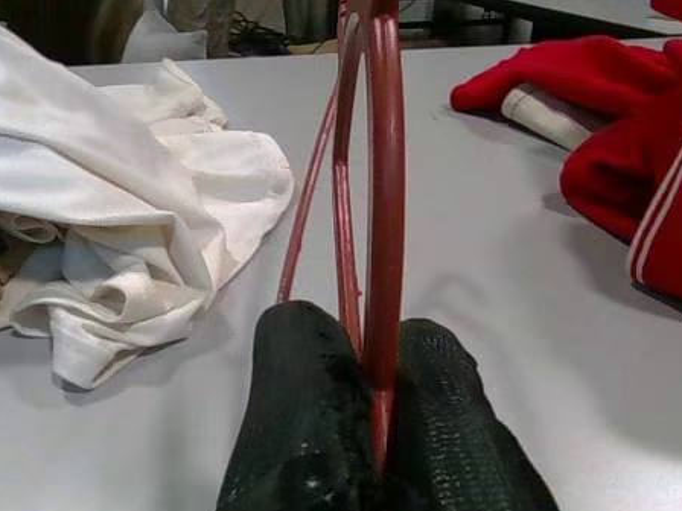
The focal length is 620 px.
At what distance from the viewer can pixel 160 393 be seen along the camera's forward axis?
0.21 metres

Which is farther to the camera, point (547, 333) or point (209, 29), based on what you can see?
point (209, 29)

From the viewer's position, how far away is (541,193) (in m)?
0.38

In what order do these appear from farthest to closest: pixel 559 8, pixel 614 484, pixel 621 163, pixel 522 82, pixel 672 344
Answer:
pixel 559 8, pixel 522 82, pixel 621 163, pixel 672 344, pixel 614 484

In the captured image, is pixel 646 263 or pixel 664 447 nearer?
pixel 664 447

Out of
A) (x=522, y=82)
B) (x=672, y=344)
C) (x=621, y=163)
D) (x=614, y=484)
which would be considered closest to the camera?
(x=614, y=484)

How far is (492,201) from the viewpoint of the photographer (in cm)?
37.0

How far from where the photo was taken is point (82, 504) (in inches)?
6.78

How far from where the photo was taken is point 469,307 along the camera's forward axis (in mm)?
269

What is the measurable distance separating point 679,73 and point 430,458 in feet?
1.38

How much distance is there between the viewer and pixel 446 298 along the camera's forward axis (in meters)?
0.27

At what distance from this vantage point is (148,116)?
46.1 cm

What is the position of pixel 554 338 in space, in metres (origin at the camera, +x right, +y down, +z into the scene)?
(0.085, 0.033, 0.250)

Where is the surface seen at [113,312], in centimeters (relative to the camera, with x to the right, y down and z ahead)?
(-8.5, 2.1, 22.7)

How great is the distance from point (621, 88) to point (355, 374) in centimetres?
43.1

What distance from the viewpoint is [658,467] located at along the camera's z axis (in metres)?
0.19

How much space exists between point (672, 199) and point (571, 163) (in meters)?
0.11

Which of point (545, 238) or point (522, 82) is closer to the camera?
point (545, 238)

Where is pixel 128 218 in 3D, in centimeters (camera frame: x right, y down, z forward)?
(-8.1, -1.4, 23.4)

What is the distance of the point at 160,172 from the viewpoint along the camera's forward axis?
0.31m

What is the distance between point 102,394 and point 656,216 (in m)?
0.23

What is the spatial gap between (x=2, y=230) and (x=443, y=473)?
0.25 m
